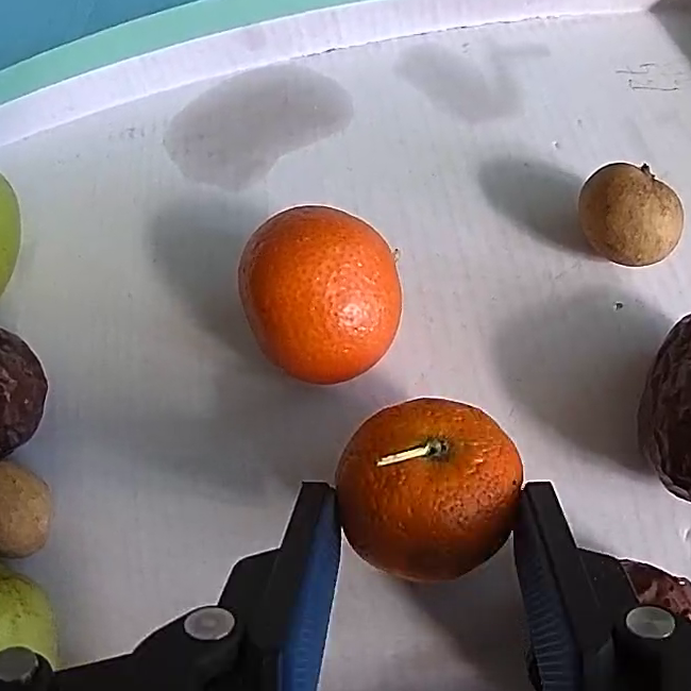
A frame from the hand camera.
Q1. Hey, how wide's the orange located at 425,478?
A1. 1.3 in

Q2. Tell me the distance from the viewpoint to the orange located at 425,478.
A2. 4.4 in

